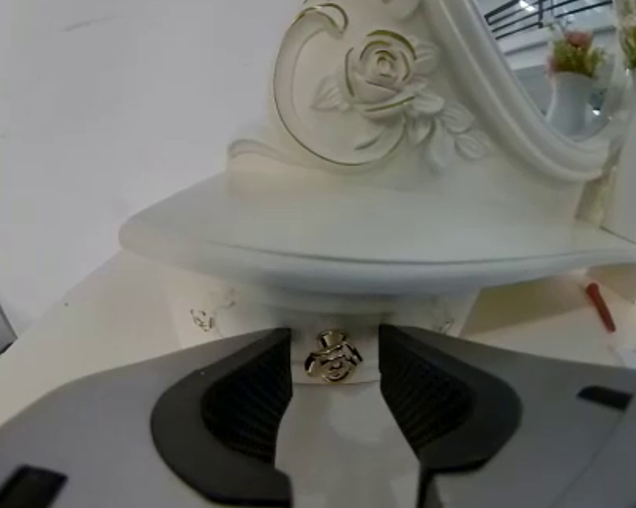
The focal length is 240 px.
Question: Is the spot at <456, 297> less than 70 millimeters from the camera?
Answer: No

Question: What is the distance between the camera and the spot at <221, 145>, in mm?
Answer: Around 180 millimeters

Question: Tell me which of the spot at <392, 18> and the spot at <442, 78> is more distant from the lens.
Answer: The spot at <442, 78>

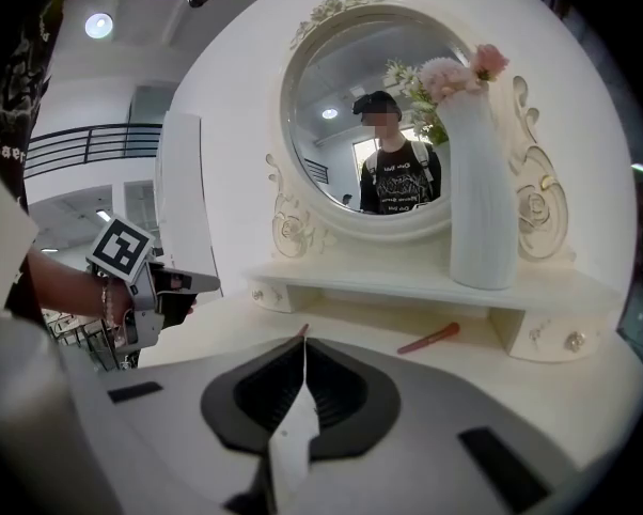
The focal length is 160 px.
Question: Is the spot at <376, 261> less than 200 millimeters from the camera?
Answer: No

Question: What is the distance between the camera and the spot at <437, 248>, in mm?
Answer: Around 251 millimeters

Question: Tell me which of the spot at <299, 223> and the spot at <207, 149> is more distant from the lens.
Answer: The spot at <207, 149>

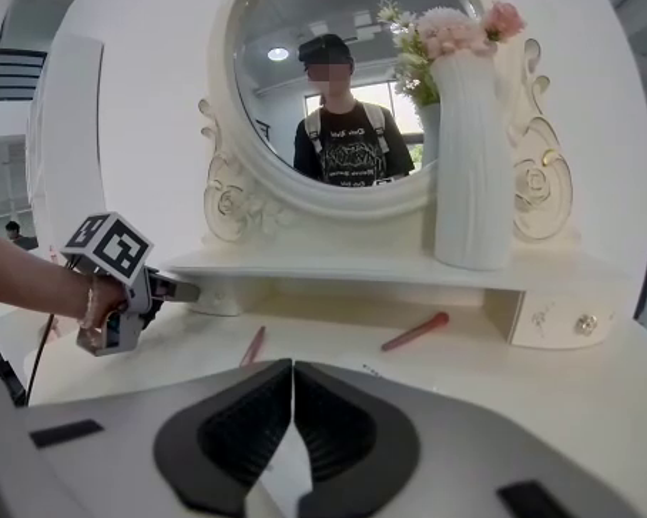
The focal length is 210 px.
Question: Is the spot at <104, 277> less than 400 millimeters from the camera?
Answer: Yes

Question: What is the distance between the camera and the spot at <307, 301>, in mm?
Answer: Around 370 millimeters

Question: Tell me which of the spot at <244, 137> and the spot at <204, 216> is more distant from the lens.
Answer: The spot at <204, 216>

